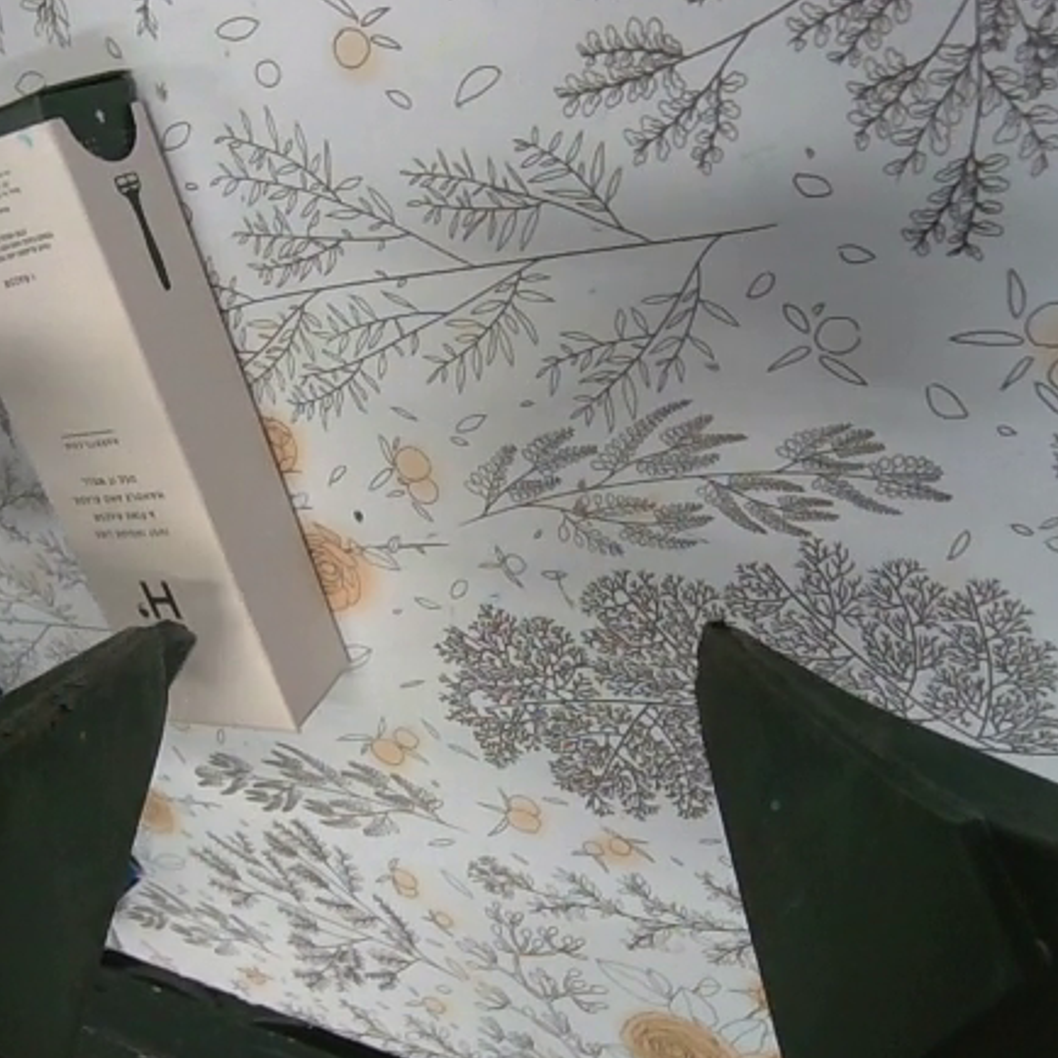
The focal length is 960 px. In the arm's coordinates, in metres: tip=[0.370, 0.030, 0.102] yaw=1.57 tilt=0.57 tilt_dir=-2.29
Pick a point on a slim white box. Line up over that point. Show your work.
Slim white box: at (45, 203)
Where the gripper would land: (604, 435)
Gap right in the picture ≈ -0.121 m
Gap up in the picture ≈ 0.048 m
Picture right, in the arm's axes = (cos(yaw), sin(yaw)) = (cos(1.57), sin(1.57)) = (0.001, 1.000)
Picture up, in the arm's axes = (-sin(yaw), cos(yaw)) = (-1.000, 0.001)
Move = gap right × picture right + gap up × picture up = -0.121 × (0.001, 1.000) + 0.048 × (-1.000, 0.001) = (-0.048, -0.121) m
New position = tip + move = (0.370, 0.030) + (-0.048, -0.121) = (0.322, -0.091) m
Distance to move = √((-0.048)² + (-0.121)²) = 0.130 m
Lined up to begin with (within 0.02 m)? 0.130 ≥ 0.02, so no
